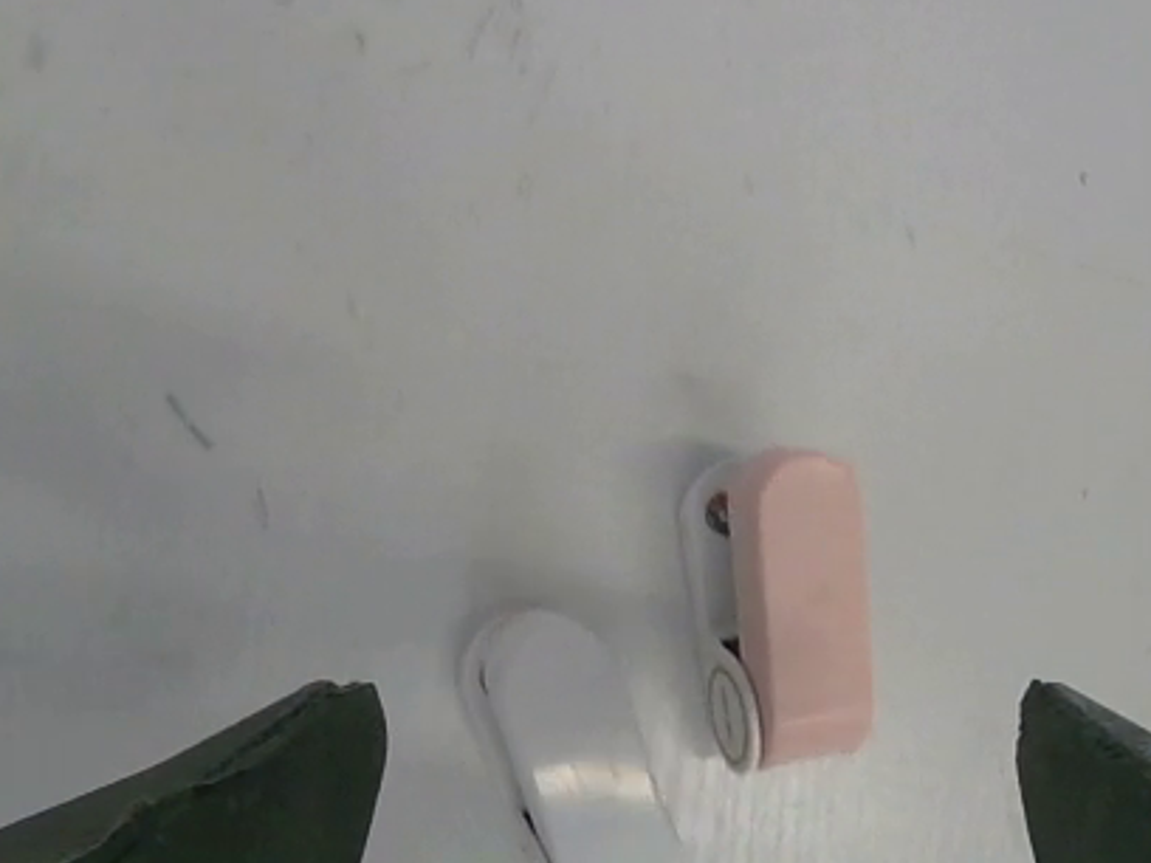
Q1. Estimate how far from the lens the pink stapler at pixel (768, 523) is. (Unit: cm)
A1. 20.8

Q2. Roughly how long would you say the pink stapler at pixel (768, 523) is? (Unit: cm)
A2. 6.1

